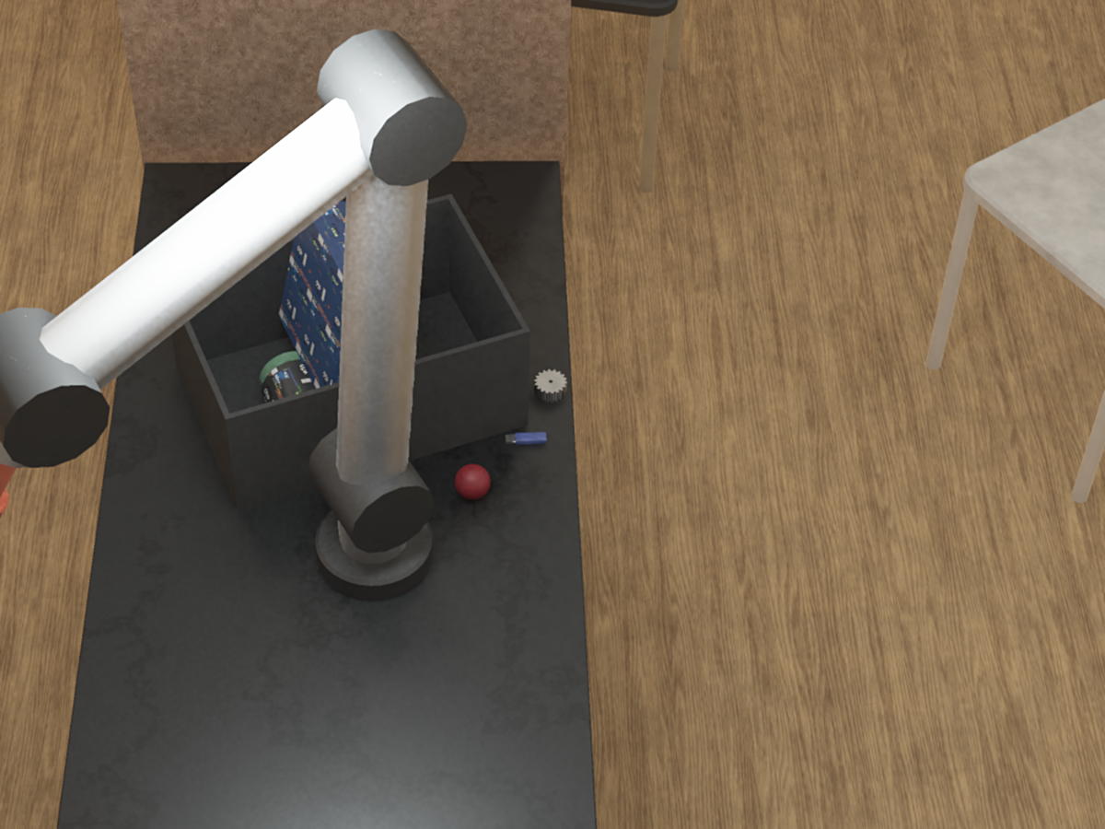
Operator: Is pixel (145, 291) more remote from the camera than the ball seen at (472, 482)?
Robot: No.
Operator: Work out how far the gear seen at (550, 386) is from the camera's viewpoint. No need to be exact.
Robot: 2.7 m.
Operator: Could you estimate how far the plug seen at (526, 438) is from the camera? No need to be exact.
Robot: 2.7 m.
